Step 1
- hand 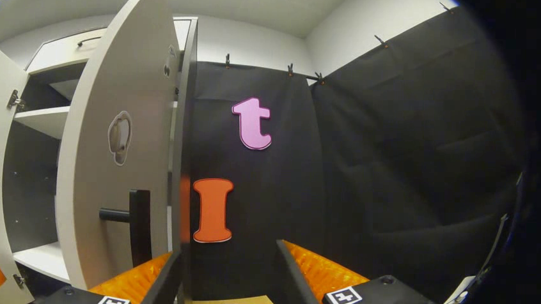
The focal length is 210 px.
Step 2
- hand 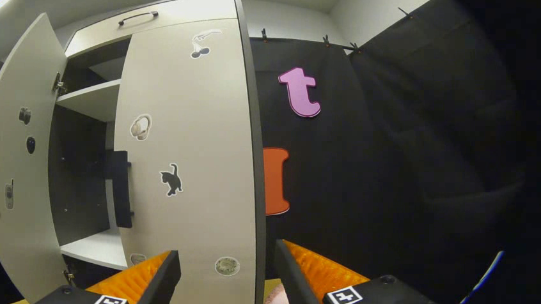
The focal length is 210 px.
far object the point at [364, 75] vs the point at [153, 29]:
The point at [364, 75].
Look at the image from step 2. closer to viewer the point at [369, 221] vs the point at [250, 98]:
The point at [250, 98].
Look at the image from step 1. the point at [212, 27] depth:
134.0 centimetres.
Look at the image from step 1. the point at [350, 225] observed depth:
75.2 centimetres.
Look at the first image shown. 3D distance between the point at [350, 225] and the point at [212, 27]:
177.1 centimetres.
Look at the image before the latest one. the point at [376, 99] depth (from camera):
74.2 centimetres.
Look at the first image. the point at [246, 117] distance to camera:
82.5 centimetres.
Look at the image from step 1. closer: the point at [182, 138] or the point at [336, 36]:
The point at [182, 138].
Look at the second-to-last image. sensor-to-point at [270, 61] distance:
141.6 centimetres.
